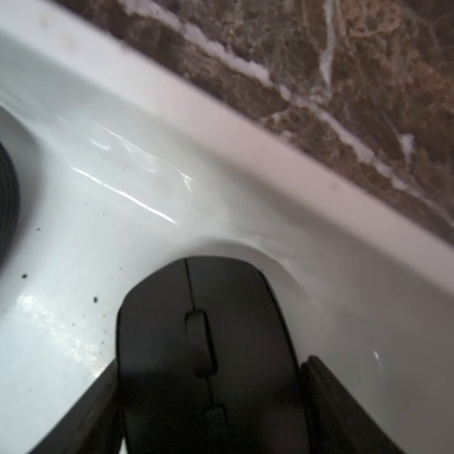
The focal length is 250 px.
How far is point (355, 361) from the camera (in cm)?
10.8
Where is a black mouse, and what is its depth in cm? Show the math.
Position in the image: (211, 393)
Endpoints: (118, 362), (293, 352)
Size in pixels = sqrt((293 - 118)^2 + (362 - 352)^2) = 175 px
Physical size ≈ 5.2 cm
Depth = focal length * physical size / size in pixels = 250 * 5.2 / 175 = 7.4 cm
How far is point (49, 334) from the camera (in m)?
0.095
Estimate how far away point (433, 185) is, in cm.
10.9
